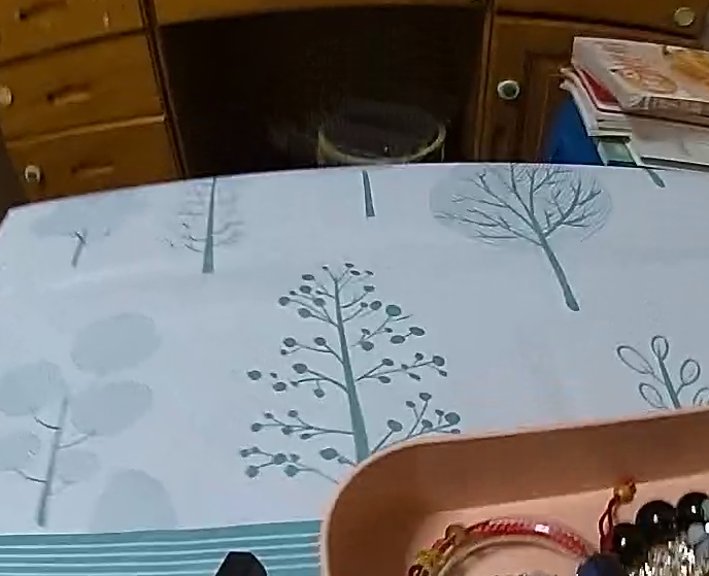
Please tell me the depth of point (152, 130) as seen from the camera. Give it in mm.
1017

What's the z-distance of point (32, 313) from the camera? Give it in mm.
295

What's the camera depth reading for point (19, 49)? Give it in mm.
889

From where this photo was taken, how far away is point (240, 510)? Give it in mm.
212

depth of point (33, 415)
Give it in mm.
249

Measure the straight-line distance from point (32, 313) to point (683, 569). Give it in mm.
308

Tell me the distance from the viewpoint to point (683, 569). Give it in mm.
168

